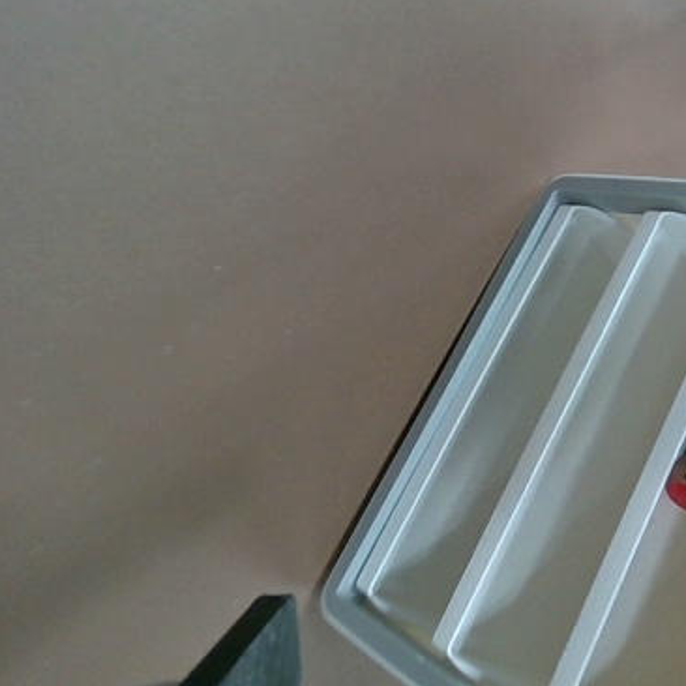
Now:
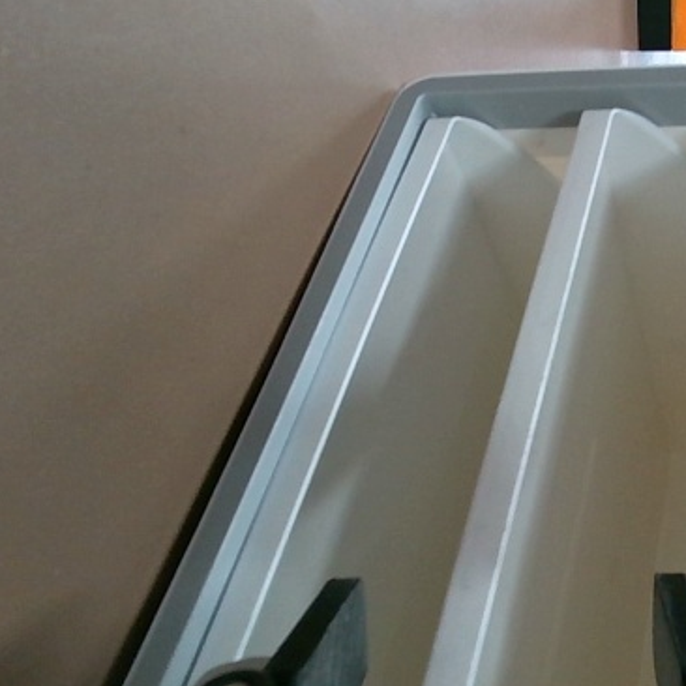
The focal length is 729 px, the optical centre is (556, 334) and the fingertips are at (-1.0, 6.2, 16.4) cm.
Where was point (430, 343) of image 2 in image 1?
[549, 352]
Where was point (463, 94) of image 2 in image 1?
[580, 191]
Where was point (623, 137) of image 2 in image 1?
[669, 231]
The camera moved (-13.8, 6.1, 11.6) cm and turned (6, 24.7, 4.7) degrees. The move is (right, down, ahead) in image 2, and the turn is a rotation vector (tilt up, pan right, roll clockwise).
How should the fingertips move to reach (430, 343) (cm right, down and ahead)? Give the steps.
Same point in image 1: (549, 352)
Lens distortion: small
With the camera's turn undone = (549, 352) rotated by (-6, -24.7, -4.7) degrees = (216, 451)
Parallax in x = 216 - 430 = -214 px
Pixels from centre = 216 - 556 = -340 px
Depth = (focal length * move right - pixels from centre * move ahead) / parallax = (729 * (-13.8) - (-340) * 11.6) / (-214) = (-10060.2 - (-3944)) / (-214) = -6116.2 / (-214) = 28.6 cm
Right of the camera = (x - centre x) * depth / focal length = (430 - 556) * 28.6 / 729 = -4.9 cm
Down from the camera = (y - centre y) * depth / focal length = (343 - 334) * 28.6 / 729 = 0.4 cm
From the fingertips = (right, down, depth) - fingertips = (-4.9, 0.4, 28.6) - (-1.0, 6.2, 16.4) = (-3.9, -5.8, 12.2) cm
If I closed now, would that point be between the fingertips? no
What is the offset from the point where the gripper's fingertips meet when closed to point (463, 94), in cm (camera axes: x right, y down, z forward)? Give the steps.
Same point in image 1: (580, 191)
Lens distortion: small
With the camera's turn undone = (580, 191) rotated by (-6, -24.7, -4.7) degrees = (242, 273)
Parallax in x = 242 - 463 = -221 px
Pixels from centre = 242 - 556 = -314 px
Depth = (focal length * move right - pixels from centre * move ahead) / parallax = (729 * (-13.8) - (-314) * 11.6) / (-221) = (-10060.2 - (-3642.4)) / (-221) = -6417.8 / (-221) = 29.0 cm
Right of the camera = (x - centre x) * depth / focal length = (463 - 556) * 29.0 / 729 = -3.7 cm
Down from the camera = (y - centre y) * depth / focal length = (94 - 334) * 29.0 / 729 = -9.5 cm
From the fingertips = (right, down, depth) - fingertips = (-3.7, -9.5, 29.0) - (-1.0, 6.2, 16.4) = (-2.7, -15.7, 12.6) cm
If I closed now, would that point be between the fingertips? no
